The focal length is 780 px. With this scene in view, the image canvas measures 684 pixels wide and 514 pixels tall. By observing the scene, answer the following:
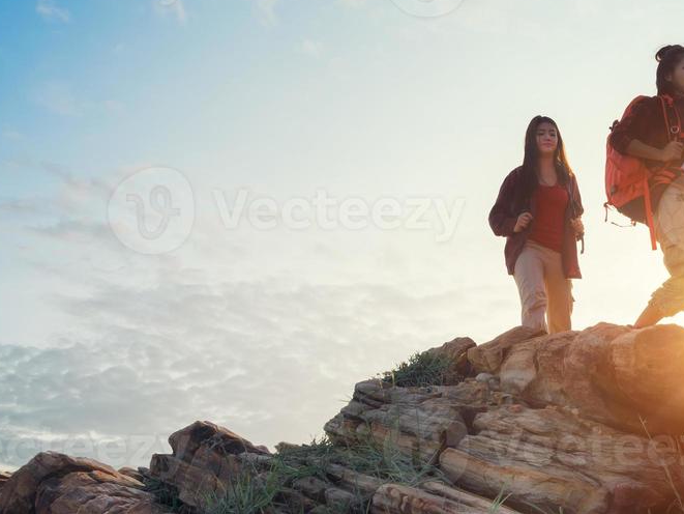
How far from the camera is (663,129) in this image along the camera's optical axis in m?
6.31

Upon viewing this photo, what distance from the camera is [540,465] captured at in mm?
5497

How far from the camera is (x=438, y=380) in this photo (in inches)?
305

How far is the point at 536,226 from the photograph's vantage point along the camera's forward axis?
790 cm

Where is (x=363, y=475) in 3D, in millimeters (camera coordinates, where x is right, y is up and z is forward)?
(202, -1685, 6157)

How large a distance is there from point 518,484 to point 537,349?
5.24 feet

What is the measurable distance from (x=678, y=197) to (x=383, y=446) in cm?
325

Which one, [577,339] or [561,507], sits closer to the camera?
[561,507]

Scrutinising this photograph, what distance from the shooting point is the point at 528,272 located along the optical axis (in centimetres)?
788

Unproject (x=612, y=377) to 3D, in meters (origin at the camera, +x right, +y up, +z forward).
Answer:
(2.06, -0.93, 5.71)

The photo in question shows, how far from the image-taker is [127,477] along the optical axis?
10104mm

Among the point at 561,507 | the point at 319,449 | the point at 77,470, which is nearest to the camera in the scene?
the point at 561,507

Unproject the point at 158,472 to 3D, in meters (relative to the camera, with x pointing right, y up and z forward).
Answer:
(-1.72, -2.11, 8.23)

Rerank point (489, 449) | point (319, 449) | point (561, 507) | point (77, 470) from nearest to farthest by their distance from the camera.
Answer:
point (561, 507) < point (489, 449) < point (319, 449) < point (77, 470)

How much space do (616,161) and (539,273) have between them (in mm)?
1694

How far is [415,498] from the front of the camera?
5.40 metres

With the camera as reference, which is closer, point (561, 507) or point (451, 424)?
point (561, 507)

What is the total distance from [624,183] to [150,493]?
550 cm

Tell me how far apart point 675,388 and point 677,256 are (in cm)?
130

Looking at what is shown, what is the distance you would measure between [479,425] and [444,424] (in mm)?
290

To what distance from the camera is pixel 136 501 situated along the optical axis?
322 inches

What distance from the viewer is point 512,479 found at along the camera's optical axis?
18.0 feet
